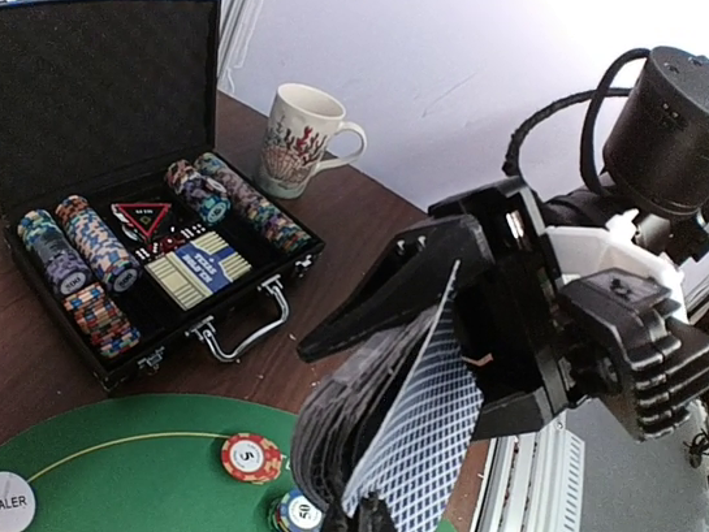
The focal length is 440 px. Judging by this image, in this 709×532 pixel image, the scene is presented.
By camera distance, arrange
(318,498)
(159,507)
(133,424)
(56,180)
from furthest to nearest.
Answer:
(56,180), (133,424), (159,507), (318,498)

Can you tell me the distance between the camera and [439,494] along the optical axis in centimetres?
11.7

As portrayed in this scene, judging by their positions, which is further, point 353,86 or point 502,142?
point 353,86

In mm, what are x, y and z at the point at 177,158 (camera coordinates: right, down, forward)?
(-220, -137, 507)

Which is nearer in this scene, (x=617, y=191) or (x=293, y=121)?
(x=617, y=191)

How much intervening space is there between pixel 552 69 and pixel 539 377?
60.5 centimetres

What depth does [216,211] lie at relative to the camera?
1.575 feet

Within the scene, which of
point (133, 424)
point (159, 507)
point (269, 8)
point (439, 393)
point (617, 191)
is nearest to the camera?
point (439, 393)

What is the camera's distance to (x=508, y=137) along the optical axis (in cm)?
67.2

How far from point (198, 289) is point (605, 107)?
0.629 meters

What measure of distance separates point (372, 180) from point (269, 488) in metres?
0.549

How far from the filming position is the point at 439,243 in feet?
0.488

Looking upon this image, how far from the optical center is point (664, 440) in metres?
0.583

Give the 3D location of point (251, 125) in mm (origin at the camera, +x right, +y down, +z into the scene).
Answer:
(-174, -241, 709)

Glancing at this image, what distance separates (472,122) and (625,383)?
0.669 m

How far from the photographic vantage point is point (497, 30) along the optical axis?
1.950 ft

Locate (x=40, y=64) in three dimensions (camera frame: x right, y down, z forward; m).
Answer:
(-0.292, -0.194, 0.310)

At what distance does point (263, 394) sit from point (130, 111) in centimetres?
33.9

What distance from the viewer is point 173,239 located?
430mm

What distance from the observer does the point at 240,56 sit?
798 millimetres

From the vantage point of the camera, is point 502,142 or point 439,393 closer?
point 439,393

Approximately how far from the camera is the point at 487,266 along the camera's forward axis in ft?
0.487

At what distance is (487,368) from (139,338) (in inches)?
10.65
